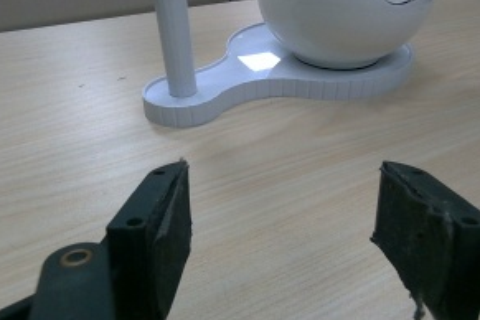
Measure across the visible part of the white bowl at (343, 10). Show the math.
True size ≈ 11.6 cm
Edge pixels: (263, 16), (424, 16)
Apparent size = 424 − 263 = 161 px
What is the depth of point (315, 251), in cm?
15.5
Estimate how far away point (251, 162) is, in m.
0.21
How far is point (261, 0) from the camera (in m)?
0.27
